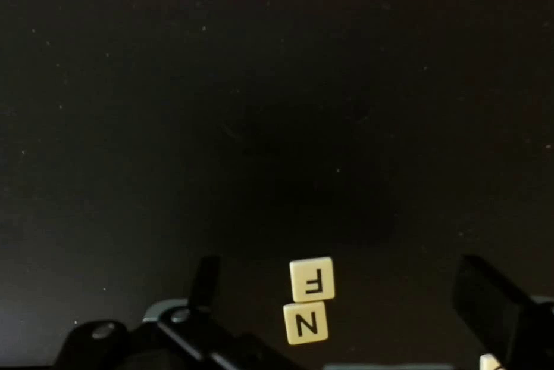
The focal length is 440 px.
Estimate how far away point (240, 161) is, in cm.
18.7
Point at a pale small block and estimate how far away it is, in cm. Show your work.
Location: (304, 314)
Edge pixels: (285, 325), (326, 319)
Size in pixels = sqrt((326 - 285)**2 + (325 - 319)**2) = 41 px
Physical size ~ 1.9 cm
Distance = focal length * physical size / size in pixels = 440 * 1.9 / 41 = 20.4 cm
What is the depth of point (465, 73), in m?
0.183
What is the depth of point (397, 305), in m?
0.204
